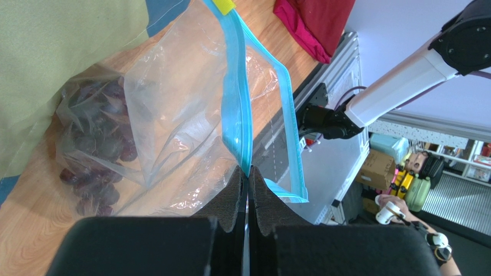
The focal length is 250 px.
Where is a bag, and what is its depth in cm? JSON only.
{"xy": [416, 194], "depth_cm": 349.1}
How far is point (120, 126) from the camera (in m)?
0.268
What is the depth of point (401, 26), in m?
0.626
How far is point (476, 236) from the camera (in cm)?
322.8
